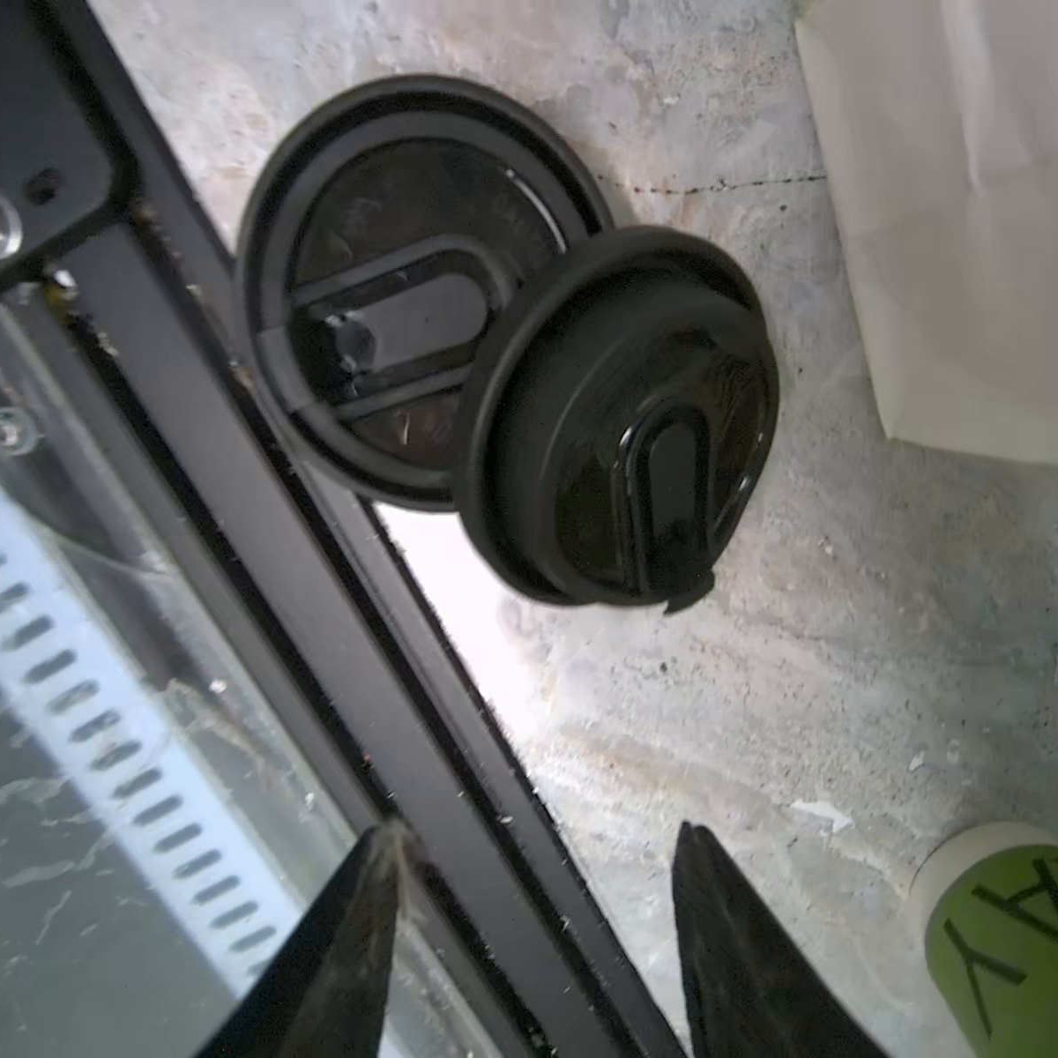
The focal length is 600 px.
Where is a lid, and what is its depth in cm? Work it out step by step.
Pixel: (424, 192)
Edges: (296, 445), (495, 93)
Apparent size = sqrt((495 - 296)^2 + (445 - 93)^2) = 404 px
Physical size: about 8.2 cm
Depth = focal length * physical size / apparent size = 600 * 8.2 / 404 = 12.2 cm
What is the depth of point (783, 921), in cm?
21.9
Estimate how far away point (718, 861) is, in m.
0.085
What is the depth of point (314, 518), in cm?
18.1
